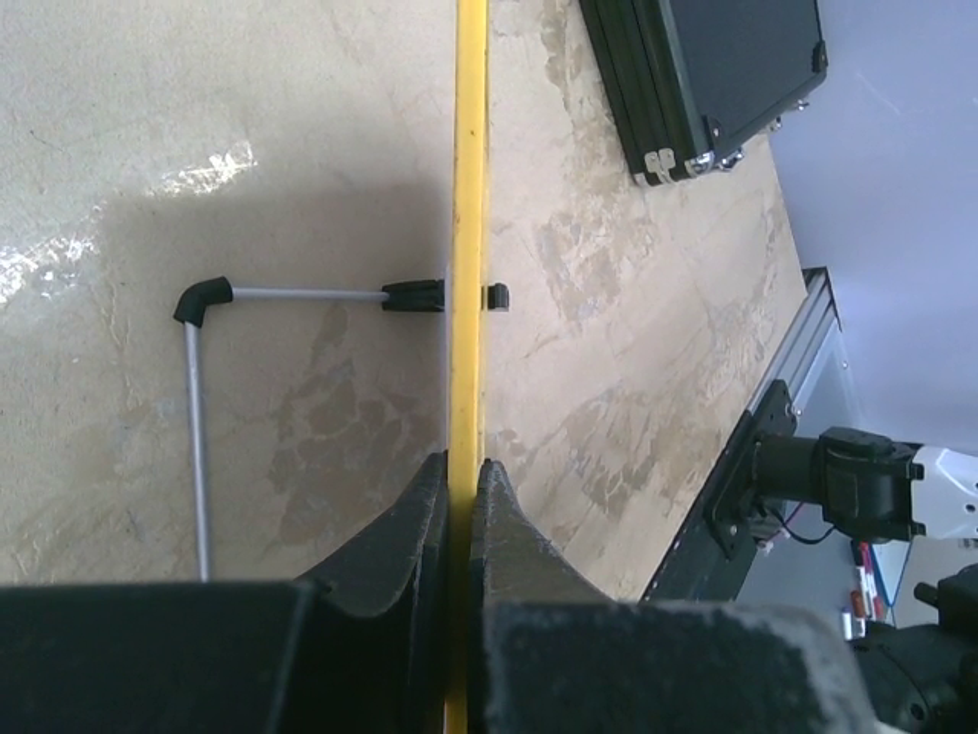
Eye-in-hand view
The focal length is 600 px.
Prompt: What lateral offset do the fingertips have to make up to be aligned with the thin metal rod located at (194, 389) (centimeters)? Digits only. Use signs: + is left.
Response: 11.8

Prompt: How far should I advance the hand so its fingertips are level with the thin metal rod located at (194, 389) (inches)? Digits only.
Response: 3.1

